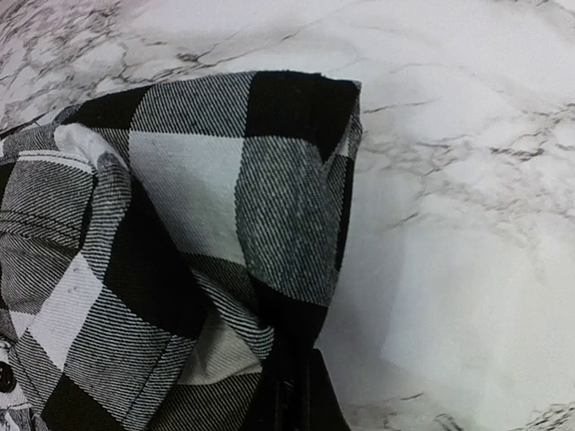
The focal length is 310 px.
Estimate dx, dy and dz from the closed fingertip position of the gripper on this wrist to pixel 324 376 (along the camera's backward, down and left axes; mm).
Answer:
(18, -7, -11)

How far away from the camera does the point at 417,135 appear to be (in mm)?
111

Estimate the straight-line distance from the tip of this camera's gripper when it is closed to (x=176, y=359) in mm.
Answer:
36

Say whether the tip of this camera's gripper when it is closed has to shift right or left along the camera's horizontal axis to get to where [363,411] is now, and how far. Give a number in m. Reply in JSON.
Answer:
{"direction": "right", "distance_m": 0.030}

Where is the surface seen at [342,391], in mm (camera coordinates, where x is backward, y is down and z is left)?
(-99, 65, -23)

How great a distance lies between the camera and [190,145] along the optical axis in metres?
0.080

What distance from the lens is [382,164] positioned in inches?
4.37

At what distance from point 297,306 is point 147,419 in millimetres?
61

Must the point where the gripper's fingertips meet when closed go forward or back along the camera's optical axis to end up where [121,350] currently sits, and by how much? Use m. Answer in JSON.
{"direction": "back", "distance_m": 0.023}

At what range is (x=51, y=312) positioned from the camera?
7.4cm

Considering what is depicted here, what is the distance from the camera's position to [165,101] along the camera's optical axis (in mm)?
83

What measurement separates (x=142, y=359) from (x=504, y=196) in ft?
0.454

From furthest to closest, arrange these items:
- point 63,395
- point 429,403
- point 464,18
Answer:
point 464,18 → point 429,403 → point 63,395

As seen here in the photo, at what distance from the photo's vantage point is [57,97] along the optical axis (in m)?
0.149

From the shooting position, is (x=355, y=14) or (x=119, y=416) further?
(x=355, y=14)

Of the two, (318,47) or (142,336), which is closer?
(142,336)

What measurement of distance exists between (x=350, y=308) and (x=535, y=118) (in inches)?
4.68

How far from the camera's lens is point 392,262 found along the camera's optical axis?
10.5cm

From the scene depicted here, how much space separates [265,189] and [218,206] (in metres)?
0.014

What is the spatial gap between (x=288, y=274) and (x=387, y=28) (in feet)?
0.395

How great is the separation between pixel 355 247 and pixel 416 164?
3.9cm

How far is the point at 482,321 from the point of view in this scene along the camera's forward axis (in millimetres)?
95

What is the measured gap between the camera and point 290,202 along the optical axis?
2.98 inches

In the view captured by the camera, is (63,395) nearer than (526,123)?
Yes

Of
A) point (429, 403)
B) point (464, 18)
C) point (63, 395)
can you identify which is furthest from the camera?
point (464, 18)

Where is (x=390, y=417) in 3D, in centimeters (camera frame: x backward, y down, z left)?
(-9.4, 7.7, -4.2)

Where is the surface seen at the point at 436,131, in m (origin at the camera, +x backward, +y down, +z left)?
(-0.110, -0.032, -0.062)
